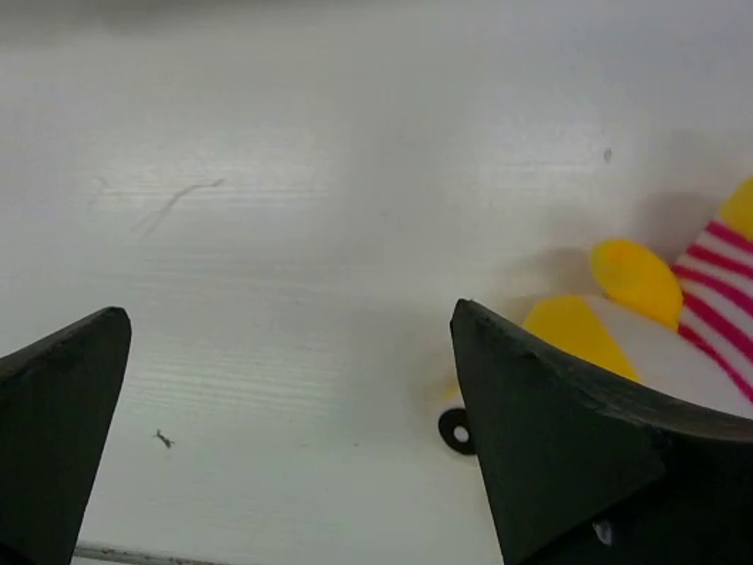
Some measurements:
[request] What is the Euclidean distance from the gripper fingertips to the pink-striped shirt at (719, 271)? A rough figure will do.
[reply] roughly 185 millimeters
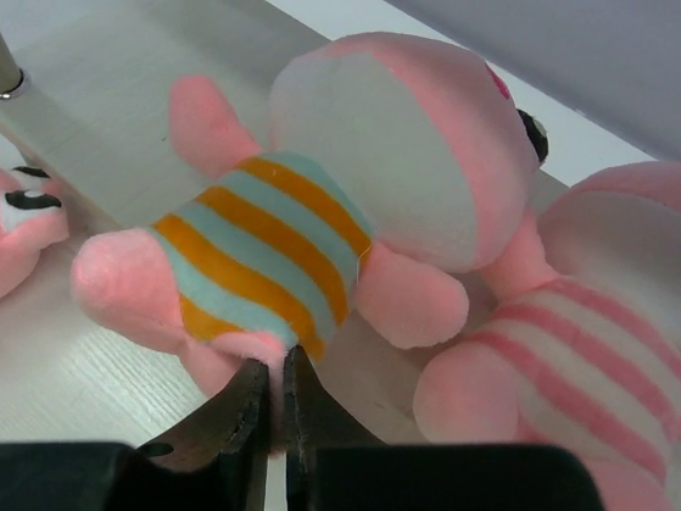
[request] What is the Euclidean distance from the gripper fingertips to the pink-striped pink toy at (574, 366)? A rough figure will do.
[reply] roughly 101 millimeters
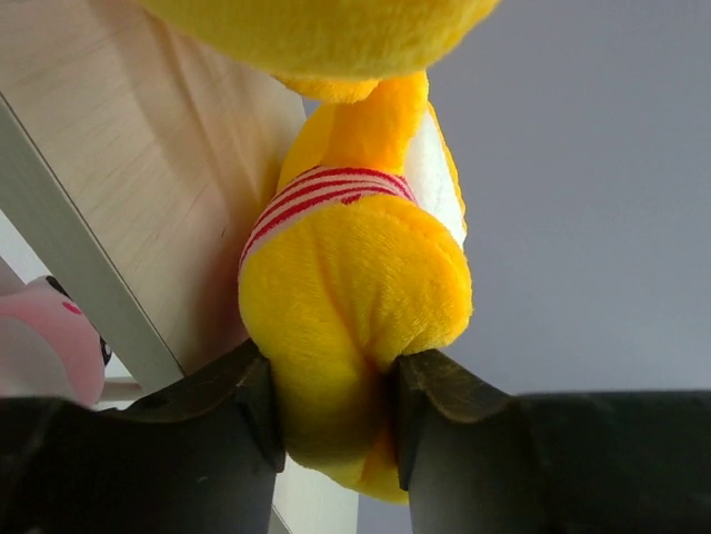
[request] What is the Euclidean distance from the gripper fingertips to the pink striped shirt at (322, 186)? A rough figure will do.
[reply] roughly 52 millimeters
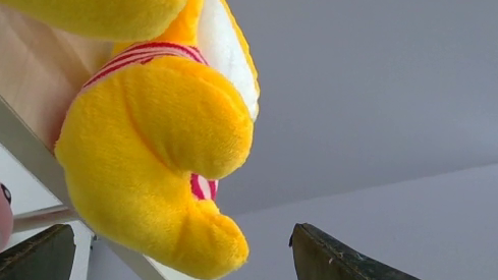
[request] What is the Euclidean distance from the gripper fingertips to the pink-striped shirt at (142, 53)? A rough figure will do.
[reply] roughly 74 millimeters
